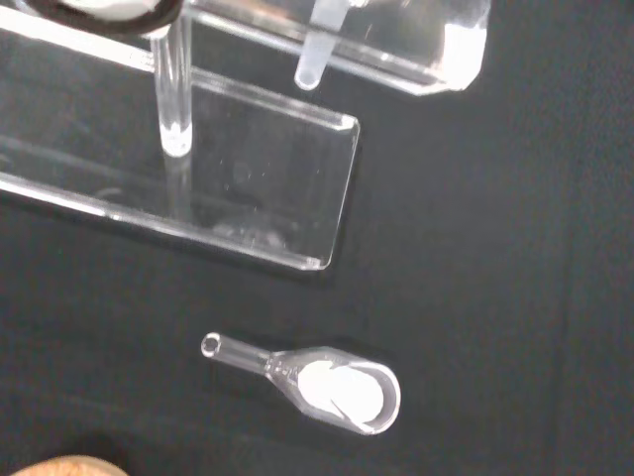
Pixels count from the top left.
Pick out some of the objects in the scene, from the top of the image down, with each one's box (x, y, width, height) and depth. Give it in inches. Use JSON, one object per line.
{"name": "clear plastic container", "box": [186, 0, 304, 95], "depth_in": 6.8}
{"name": "clear acrylic tray", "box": [0, 6, 360, 264], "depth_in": 13.8}
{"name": "clear tube", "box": [151, 15, 41, 142], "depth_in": 9.6}
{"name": "clear plastic scoop", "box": [201, 332, 199, 103], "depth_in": 12.5}
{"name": "clear tube", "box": [201, 333, 70, 43], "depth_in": 12.5}

